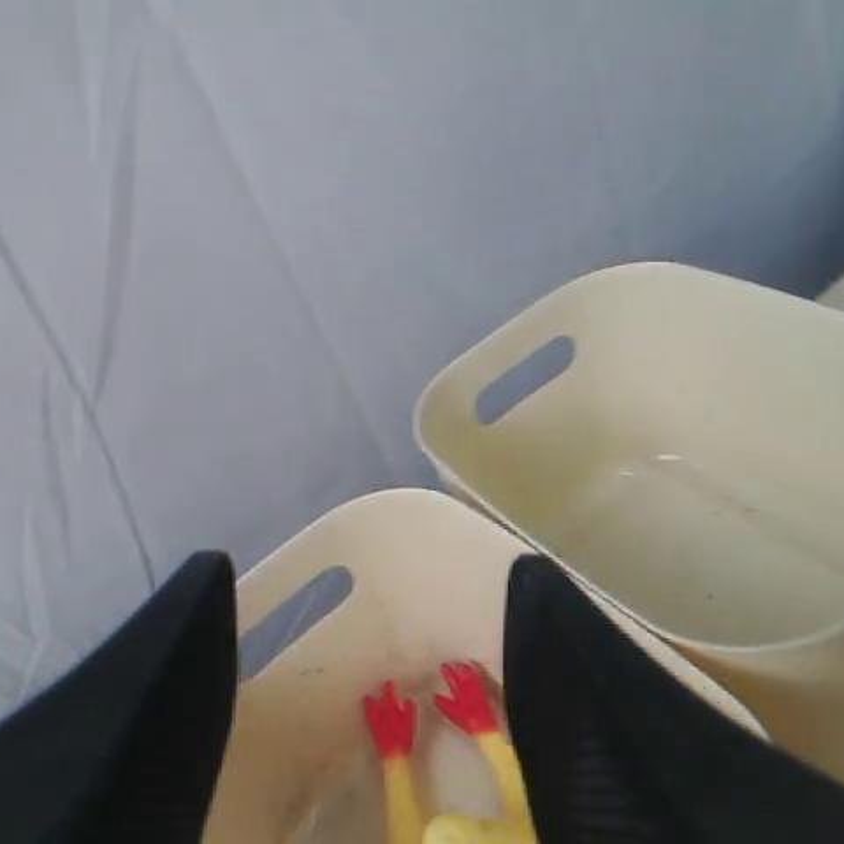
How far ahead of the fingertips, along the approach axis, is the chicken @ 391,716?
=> 27.6 cm
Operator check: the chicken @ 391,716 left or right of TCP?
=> Right
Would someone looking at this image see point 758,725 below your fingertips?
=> Yes
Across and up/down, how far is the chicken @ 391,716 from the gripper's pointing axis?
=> Right: 1.3 cm; down: 26.1 cm
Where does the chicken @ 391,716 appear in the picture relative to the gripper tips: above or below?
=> Below
